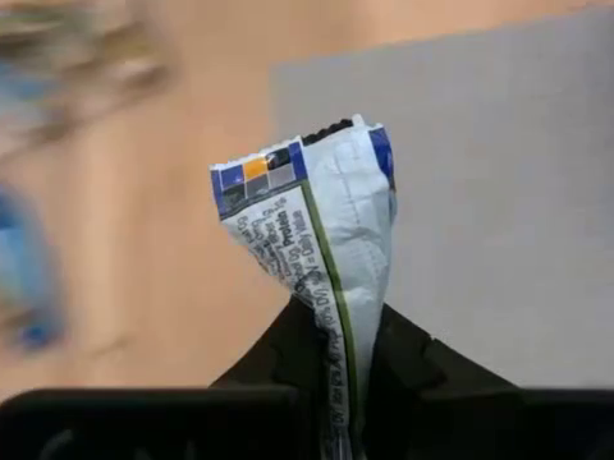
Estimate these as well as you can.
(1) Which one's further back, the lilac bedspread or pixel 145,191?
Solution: I can't find the lilac bedspread in this picture.
